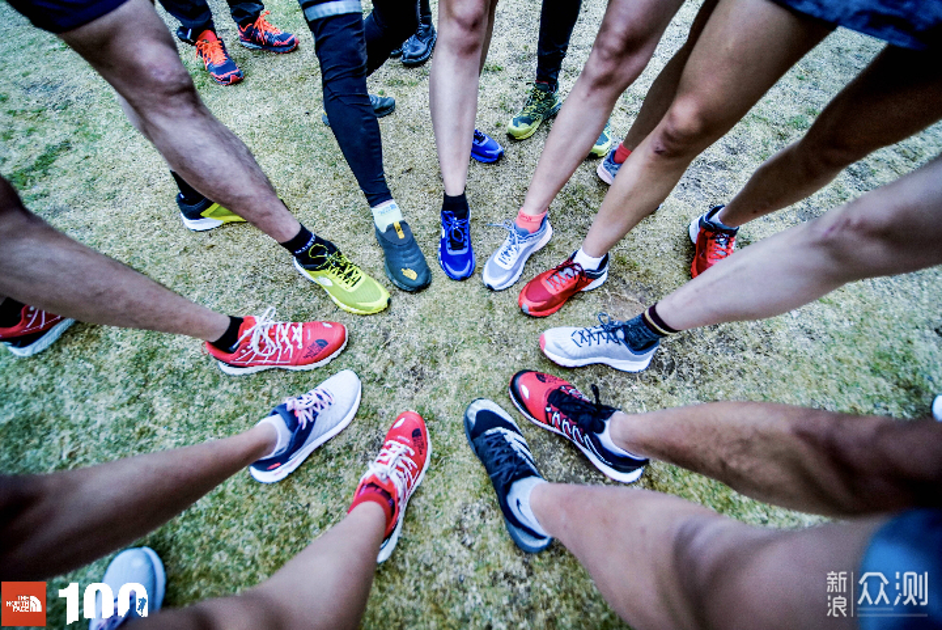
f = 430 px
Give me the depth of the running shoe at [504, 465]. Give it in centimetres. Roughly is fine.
81 centimetres
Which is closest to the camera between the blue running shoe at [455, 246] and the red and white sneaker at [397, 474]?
The red and white sneaker
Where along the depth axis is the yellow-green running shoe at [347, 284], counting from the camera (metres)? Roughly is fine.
1.01 metres
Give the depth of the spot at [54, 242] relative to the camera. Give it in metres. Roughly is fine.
0.69 metres
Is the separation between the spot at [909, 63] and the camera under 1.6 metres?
Yes
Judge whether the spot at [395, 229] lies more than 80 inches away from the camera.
No
